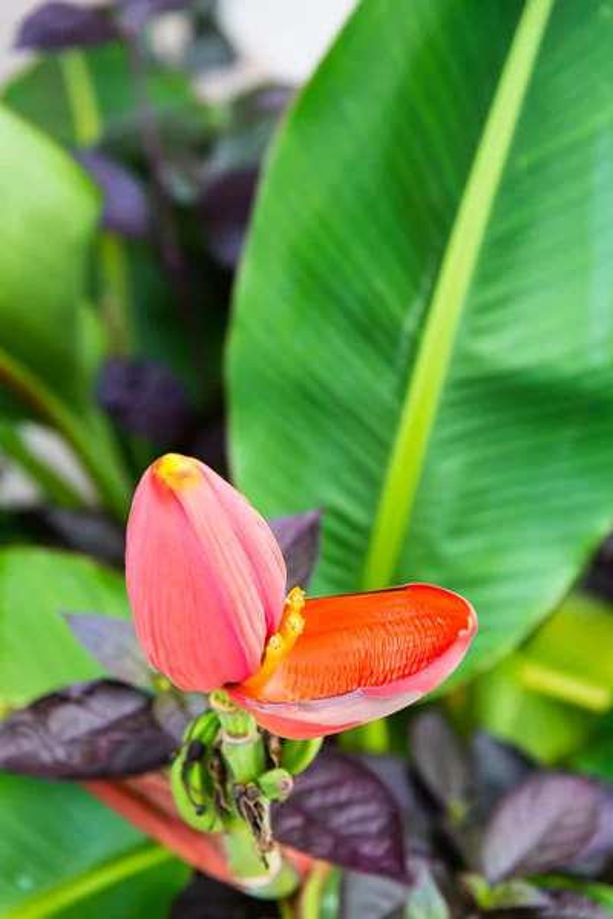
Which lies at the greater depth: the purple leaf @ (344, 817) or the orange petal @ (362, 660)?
The purple leaf, I'd say.
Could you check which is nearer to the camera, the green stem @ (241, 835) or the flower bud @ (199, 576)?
The flower bud is nearer the lens.
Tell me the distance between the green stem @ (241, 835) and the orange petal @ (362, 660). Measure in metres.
Just about 0.133 m.
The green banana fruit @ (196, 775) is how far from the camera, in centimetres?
It's 52.3 cm away.
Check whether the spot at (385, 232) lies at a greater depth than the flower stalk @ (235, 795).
Yes
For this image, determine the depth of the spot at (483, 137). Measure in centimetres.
Maybe 75.2 cm.
